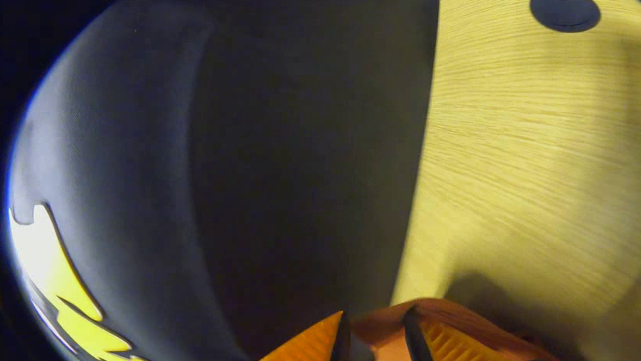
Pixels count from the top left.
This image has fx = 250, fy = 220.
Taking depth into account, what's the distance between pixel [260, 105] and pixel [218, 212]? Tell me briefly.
Around 9.3 cm.
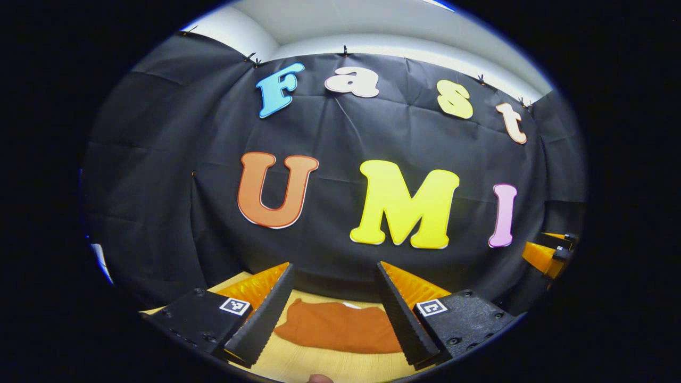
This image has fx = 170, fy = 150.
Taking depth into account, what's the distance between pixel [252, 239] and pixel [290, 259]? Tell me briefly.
Around 20.2 cm.
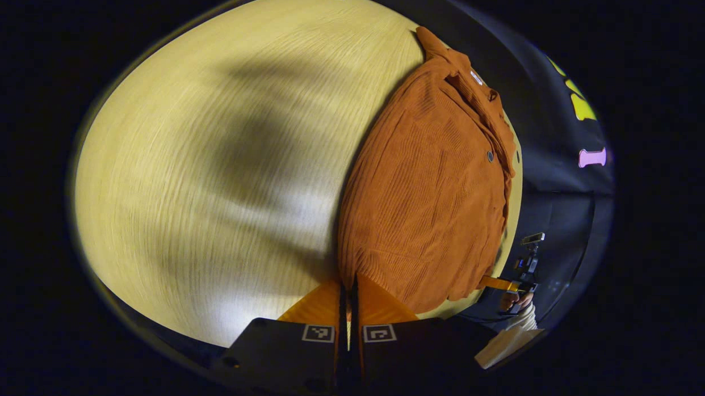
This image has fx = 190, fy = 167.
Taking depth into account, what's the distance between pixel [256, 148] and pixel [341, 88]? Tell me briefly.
Around 8.7 cm.
